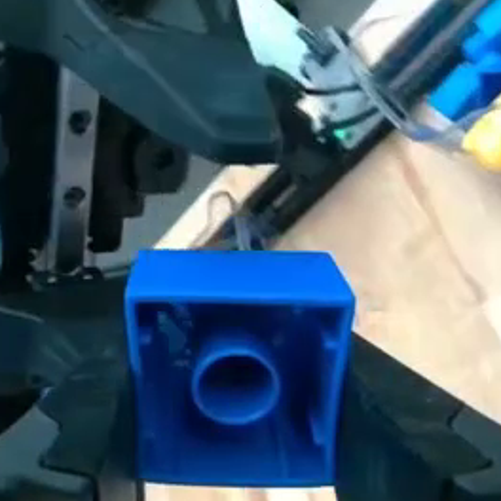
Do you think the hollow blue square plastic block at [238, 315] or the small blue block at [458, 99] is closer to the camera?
The hollow blue square plastic block.

